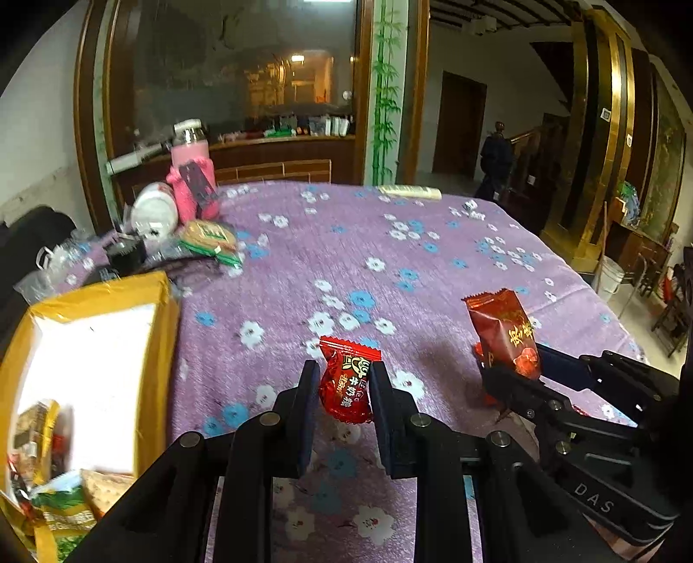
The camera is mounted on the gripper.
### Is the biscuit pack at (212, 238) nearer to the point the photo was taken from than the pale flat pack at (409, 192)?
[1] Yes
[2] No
[1] Yes

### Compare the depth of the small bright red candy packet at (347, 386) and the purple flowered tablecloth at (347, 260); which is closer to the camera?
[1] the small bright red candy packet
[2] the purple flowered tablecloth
[1] the small bright red candy packet

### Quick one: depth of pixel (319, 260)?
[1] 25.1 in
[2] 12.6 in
[2] 12.6 in

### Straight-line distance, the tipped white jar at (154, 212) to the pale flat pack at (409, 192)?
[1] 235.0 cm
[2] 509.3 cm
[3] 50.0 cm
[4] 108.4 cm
[3] 50.0 cm

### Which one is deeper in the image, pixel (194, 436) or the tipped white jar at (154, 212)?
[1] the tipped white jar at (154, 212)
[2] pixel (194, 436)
[1] the tipped white jar at (154, 212)

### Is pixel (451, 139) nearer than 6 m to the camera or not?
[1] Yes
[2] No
[1] Yes

